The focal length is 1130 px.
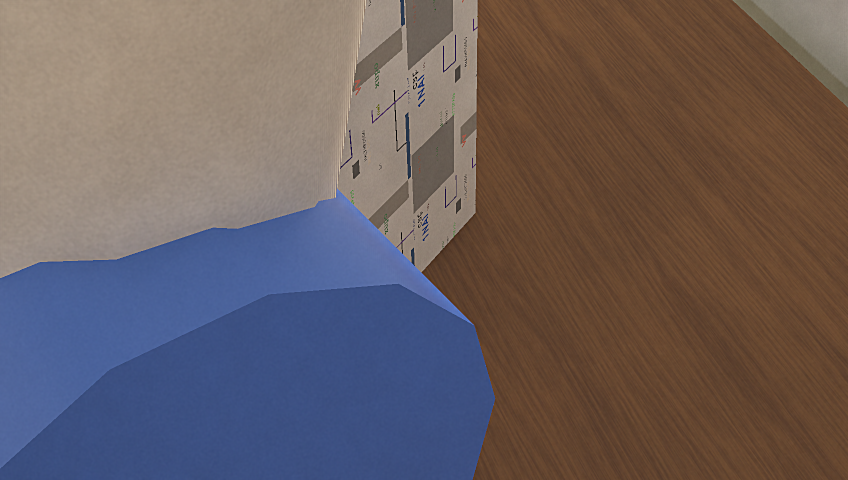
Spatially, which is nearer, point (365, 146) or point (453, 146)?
point (365, 146)

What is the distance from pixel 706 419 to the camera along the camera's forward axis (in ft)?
1.365

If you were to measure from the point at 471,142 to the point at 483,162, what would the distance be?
0.059 meters

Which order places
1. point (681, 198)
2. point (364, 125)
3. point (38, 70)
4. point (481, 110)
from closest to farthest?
point (38, 70)
point (364, 125)
point (681, 198)
point (481, 110)

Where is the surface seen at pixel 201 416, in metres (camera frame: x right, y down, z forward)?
(-0.032, 0.025, 0.161)

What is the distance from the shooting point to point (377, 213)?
1.380 feet

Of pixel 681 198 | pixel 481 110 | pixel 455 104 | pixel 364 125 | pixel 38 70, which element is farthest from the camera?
pixel 481 110

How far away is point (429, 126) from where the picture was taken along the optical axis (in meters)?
0.431

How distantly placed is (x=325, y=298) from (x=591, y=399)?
0.278m

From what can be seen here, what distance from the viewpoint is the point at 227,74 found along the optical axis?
15.1cm

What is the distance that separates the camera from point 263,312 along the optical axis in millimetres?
156

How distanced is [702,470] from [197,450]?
0.899 feet

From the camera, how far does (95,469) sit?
154mm

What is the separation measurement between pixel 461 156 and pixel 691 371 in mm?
126

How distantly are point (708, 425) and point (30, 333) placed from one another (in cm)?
30.9

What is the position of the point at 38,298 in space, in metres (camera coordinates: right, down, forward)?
(-0.053, 0.008, 0.156)

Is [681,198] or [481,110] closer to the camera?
[681,198]

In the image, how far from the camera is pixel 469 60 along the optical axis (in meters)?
0.440

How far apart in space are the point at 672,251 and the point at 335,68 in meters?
0.336

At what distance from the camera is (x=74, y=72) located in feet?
0.469

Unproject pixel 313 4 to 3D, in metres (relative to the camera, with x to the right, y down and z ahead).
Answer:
(-0.015, -0.032, 0.156)

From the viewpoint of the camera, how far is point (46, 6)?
0.452 feet
